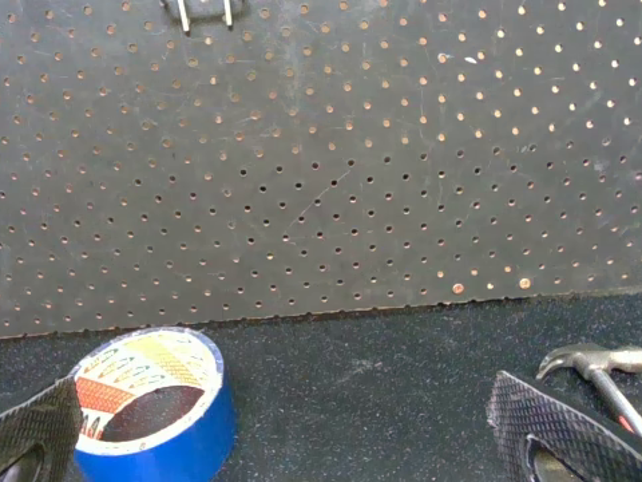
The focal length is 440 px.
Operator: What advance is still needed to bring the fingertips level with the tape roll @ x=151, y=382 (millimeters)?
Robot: 139 millimeters
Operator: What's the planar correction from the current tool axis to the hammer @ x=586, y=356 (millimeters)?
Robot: Right 186 millimeters, then down 116 millimeters
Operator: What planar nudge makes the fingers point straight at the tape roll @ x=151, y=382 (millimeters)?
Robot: Left 92 millimeters, then down 146 millimeters
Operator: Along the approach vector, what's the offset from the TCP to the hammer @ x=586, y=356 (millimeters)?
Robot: 136 millimeters
